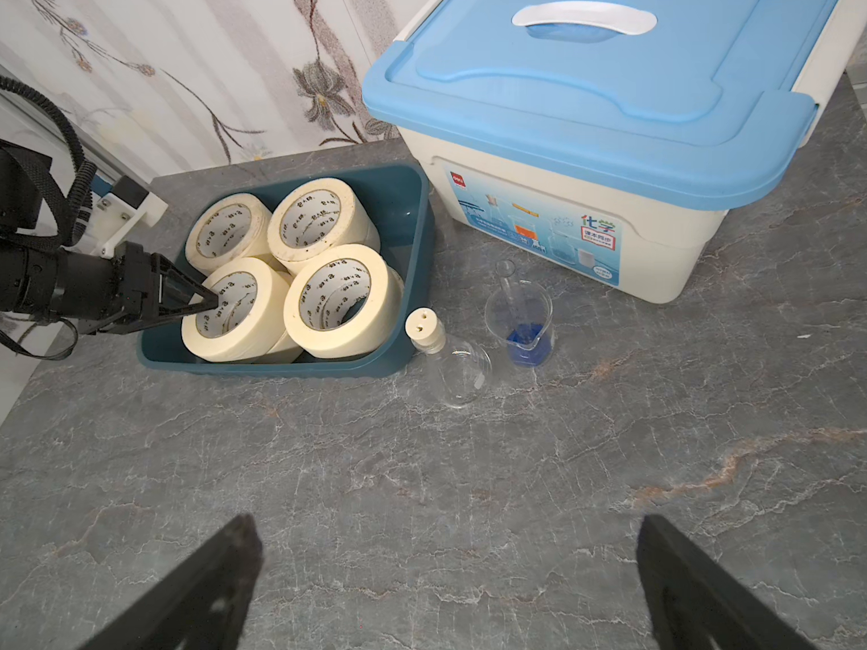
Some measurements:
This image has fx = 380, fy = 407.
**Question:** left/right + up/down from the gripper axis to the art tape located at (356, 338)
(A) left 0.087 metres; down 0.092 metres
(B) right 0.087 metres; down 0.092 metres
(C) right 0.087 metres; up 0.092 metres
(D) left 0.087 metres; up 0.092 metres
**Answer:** (A)

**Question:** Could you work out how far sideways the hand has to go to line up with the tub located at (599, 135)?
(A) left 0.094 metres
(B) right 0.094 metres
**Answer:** (B)

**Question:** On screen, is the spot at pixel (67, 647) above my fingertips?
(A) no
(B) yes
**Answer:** (A)

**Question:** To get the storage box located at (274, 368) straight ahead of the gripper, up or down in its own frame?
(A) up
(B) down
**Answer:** (B)

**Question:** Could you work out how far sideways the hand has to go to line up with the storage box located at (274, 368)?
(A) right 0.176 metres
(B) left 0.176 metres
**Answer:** (B)

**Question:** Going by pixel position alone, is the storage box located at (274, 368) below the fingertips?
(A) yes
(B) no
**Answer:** (B)

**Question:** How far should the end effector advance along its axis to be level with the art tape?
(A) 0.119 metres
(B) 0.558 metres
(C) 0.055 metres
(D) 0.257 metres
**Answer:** (D)

